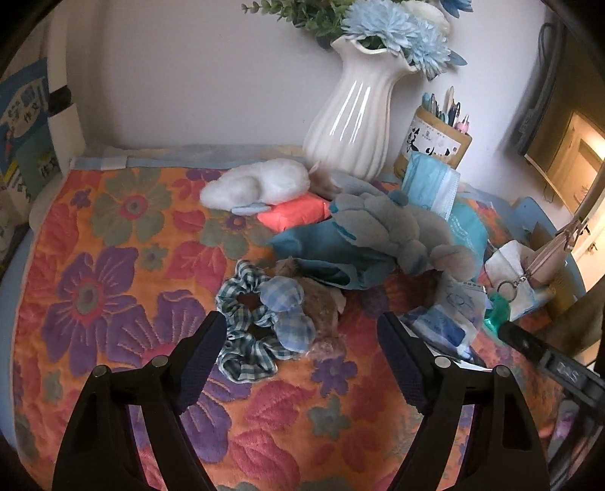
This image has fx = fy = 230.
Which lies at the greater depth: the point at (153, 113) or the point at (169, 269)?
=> point at (153, 113)
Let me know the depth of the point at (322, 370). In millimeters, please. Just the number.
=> 140
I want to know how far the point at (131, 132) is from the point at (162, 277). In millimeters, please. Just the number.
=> 252
